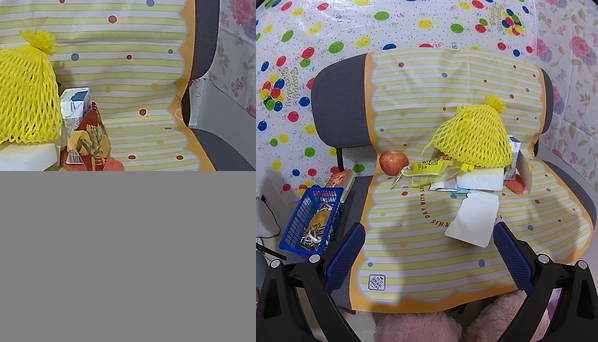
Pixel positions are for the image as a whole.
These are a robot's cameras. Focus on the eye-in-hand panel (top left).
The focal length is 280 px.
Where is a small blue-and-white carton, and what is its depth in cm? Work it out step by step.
Location: (74, 103)
Opposite edges: (61, 112), (89, 108)
Apparent size = √((89 − 61)² + (112 − 108)²) = 28 px
Real size ≈ 4.1 cm
Distance from the camera = focal length × real size ÷ apparent size = 280 × 4.1 ÷ 28 = 41.0 cm
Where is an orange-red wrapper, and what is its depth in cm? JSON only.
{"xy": [93, 157], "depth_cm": 37.6}
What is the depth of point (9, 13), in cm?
43.3
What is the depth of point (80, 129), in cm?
38.0
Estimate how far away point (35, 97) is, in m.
0.371
